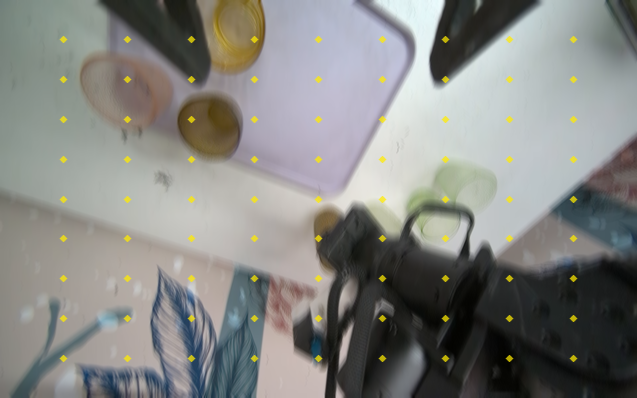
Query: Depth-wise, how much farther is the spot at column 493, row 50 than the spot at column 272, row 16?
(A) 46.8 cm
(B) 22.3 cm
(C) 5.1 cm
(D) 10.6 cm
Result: C
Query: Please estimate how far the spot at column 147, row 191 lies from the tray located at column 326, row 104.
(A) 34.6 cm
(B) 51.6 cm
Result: A
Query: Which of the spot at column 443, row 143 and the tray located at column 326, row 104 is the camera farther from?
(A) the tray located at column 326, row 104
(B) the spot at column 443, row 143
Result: B
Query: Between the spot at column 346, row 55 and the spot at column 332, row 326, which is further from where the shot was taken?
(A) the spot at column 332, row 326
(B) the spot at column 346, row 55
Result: B
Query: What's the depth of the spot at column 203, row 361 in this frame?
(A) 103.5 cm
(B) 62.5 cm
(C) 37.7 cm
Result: C
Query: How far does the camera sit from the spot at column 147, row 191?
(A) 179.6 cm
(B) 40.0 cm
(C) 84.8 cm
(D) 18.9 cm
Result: B
